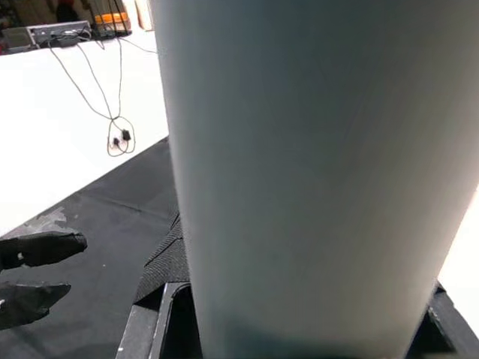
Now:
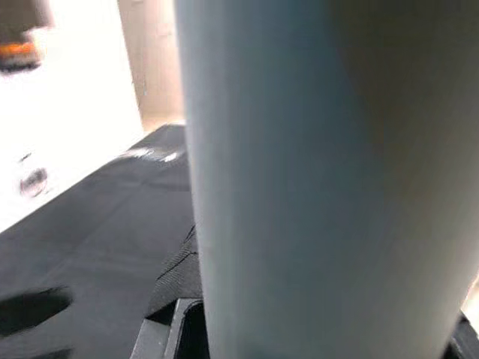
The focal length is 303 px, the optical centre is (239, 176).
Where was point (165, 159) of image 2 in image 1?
hidden
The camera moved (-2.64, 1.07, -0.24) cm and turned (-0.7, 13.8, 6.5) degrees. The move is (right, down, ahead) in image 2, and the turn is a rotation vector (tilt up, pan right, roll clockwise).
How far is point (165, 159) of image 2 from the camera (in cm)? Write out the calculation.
Match in image 1: hidden, so can't triangulate
Depth by eye ≈ 59.1 cm
